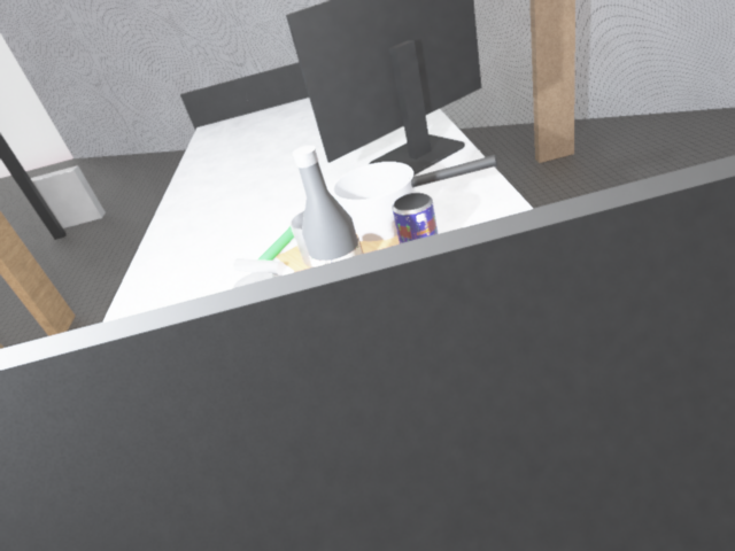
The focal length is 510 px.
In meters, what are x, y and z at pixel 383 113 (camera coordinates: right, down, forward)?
(0.037, -0.390, 1.213)

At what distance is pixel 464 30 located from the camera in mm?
1271

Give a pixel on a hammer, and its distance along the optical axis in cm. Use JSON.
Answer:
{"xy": [267, 257], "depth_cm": 102.8}

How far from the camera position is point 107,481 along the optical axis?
0.33 m

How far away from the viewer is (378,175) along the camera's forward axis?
3.666 feet

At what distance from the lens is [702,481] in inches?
16.82

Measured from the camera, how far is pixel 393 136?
149.2 centimetres

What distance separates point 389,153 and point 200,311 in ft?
3.79

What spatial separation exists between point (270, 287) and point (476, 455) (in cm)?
20.1

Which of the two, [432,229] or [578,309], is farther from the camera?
[432,229]

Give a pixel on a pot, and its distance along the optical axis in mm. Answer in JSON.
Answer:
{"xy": [384, 181], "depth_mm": 1124}

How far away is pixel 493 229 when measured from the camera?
0.27 m

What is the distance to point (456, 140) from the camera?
1.33m

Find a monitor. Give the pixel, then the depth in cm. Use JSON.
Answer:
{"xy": [386, 72], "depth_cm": 117.9}

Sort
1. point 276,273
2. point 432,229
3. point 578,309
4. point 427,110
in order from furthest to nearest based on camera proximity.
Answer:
1. point 427,110
2. point 276,273
3. point 432,229
4. point 578,309

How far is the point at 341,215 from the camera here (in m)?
0.70

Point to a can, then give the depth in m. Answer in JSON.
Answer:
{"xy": [414, 217], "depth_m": 0.869}

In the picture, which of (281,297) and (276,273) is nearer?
(281,297)

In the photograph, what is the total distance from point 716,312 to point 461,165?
2.243 ft

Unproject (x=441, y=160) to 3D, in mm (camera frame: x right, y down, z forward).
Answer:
(186, -290, 1270)

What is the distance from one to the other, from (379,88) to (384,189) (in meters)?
0.25
